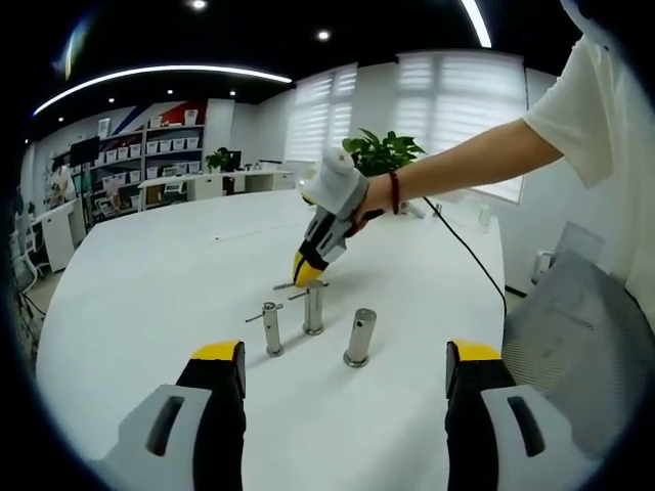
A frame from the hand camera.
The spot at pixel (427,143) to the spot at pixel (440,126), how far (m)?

It's about 0.29 m.

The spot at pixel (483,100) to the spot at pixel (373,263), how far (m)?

It's about 2.54 m.

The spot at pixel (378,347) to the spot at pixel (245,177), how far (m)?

It's about 4.32 m.

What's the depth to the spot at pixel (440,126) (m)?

Somewhere near 2.04 m.

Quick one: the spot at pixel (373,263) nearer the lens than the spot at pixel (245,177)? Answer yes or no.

yes

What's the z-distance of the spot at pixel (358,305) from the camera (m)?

I'd estimate 0.30 m.

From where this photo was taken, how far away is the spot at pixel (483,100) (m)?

Approximately 1.59 m.

